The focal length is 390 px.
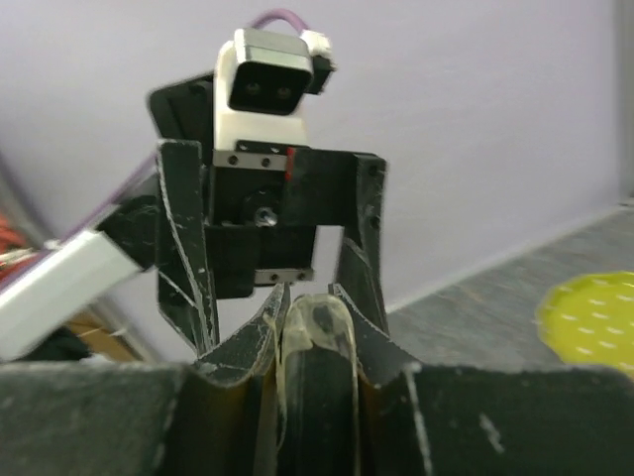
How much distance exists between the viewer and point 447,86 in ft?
2.083

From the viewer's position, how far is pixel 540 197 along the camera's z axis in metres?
0.750

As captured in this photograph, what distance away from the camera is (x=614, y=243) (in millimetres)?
645

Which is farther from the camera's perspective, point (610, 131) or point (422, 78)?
point (610, 131)

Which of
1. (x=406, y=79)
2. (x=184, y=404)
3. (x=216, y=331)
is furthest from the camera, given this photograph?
(x=406, y=79)

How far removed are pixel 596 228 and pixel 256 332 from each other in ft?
2.598

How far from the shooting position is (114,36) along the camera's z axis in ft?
1.803

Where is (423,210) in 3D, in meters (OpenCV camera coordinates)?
(0.204, -0.053, 0.732)

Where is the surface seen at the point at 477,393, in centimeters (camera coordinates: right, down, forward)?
(1.4, 1.3, 3.3)

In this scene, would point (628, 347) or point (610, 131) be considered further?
point (610, 131)

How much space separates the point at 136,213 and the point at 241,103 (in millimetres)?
131

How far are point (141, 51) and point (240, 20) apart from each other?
0.499 ft

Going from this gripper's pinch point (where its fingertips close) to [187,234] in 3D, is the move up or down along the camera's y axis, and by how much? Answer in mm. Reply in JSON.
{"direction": "up", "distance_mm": 23}

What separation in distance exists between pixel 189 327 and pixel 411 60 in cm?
56.4

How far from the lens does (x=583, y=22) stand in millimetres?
613

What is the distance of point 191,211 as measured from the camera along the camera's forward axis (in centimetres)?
19.9

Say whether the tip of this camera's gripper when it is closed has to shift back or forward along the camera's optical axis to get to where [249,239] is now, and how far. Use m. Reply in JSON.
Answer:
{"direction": "forward", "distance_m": 0.093}

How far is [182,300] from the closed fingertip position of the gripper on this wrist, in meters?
0.101

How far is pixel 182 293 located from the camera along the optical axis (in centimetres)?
21.5

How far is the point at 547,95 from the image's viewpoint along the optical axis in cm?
66.0

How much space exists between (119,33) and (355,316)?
2.021ft

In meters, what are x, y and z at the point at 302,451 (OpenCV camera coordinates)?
(-0.002, 0.037, 0.066)

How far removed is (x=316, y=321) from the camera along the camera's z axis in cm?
8.1

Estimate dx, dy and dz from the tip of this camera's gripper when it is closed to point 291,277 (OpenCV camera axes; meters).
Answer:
(-0.014, 0.006, 0.121)

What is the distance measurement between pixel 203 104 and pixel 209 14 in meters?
0.372

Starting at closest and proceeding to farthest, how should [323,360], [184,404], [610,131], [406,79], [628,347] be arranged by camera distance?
[184,404] → [323,360] → [628,347] → [406,79] → [610,131]

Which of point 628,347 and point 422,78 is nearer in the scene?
point 628,347
